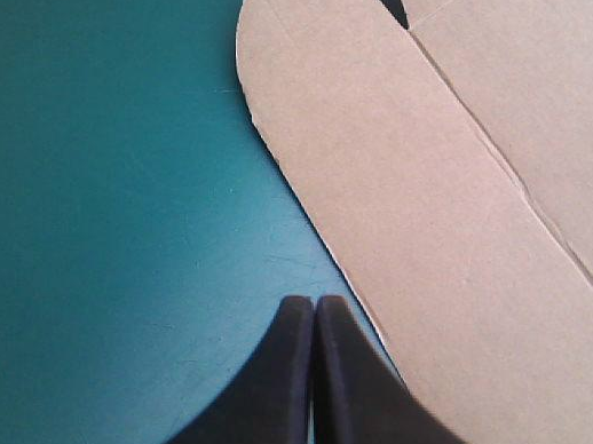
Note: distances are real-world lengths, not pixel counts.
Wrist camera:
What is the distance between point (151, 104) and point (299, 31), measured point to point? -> roughly 9.6 centimetres
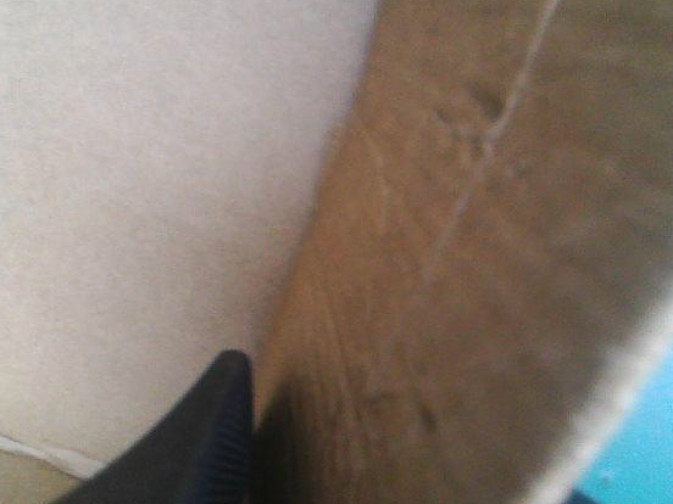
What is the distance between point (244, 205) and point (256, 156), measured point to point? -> roughly 1.2 centimetres
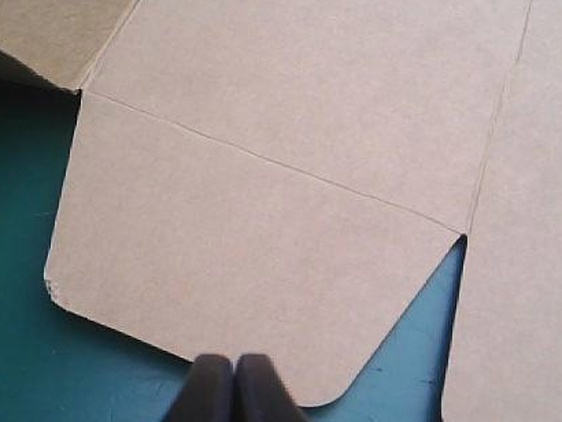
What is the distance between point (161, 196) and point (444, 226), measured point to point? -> roughly 12.3 centimetres
